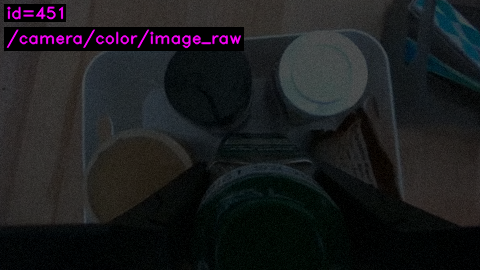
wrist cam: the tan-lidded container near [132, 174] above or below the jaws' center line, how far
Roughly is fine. down: 1 cm
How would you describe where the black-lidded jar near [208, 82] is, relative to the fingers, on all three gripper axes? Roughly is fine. left: 2 cm, then up: 3 cm, then forward: 3 cm
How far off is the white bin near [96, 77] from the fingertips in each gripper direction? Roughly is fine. left: 10 cm, then up: 3 cm, then forward: 8 cm
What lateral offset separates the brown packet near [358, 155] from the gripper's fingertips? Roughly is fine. right: 6 cm
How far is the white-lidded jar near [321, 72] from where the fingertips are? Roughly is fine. 6 cm
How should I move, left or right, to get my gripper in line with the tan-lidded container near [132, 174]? left
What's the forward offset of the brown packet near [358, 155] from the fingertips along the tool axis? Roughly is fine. 3 cm
